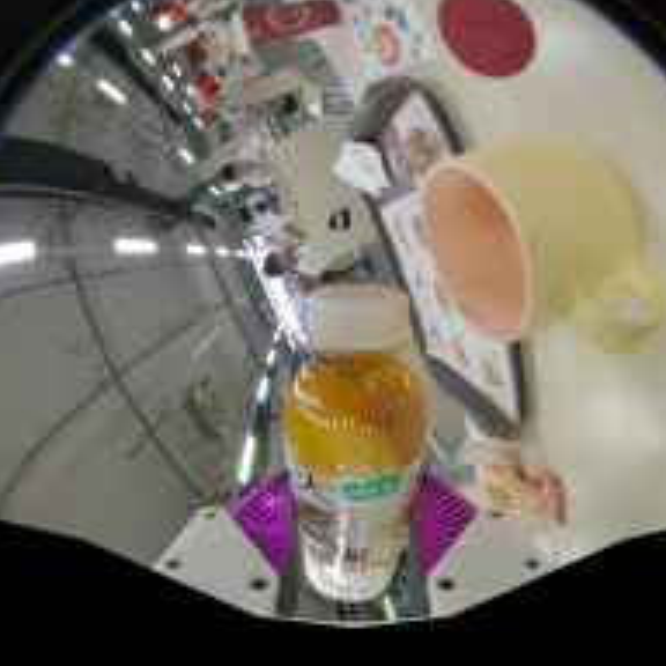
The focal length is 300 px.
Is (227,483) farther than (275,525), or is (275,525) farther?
(227,483)

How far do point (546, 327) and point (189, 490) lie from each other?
5.124m

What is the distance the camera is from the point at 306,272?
2529mm

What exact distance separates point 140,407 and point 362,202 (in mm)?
4379

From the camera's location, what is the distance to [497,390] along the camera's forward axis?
0.317 metres

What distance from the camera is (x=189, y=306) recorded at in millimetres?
6043

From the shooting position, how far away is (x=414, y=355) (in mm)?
716

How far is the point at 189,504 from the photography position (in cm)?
375.8

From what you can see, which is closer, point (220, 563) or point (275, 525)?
point (220, 563)

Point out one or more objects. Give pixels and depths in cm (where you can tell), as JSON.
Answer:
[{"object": "small printed packet", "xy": [522, 490], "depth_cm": 27.5}, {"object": "yellow cup", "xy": [532, 237], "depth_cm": 7.8}, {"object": "table", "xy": [608, 438]}, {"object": "bottle", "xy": [352, 424], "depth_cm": 8.9}]

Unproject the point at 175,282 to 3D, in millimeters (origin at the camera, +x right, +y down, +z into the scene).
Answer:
(-3339, -1099, 5727)

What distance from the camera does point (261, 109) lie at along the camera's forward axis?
77.66 inches

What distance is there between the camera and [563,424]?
204mm

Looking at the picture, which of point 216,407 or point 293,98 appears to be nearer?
point 293,98

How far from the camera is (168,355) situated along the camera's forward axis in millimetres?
4806

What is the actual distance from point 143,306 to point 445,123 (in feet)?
17.933

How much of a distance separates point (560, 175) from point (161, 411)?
16.595 ft

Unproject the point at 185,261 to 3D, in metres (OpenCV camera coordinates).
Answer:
(-3.478, -1.706, 6.405)
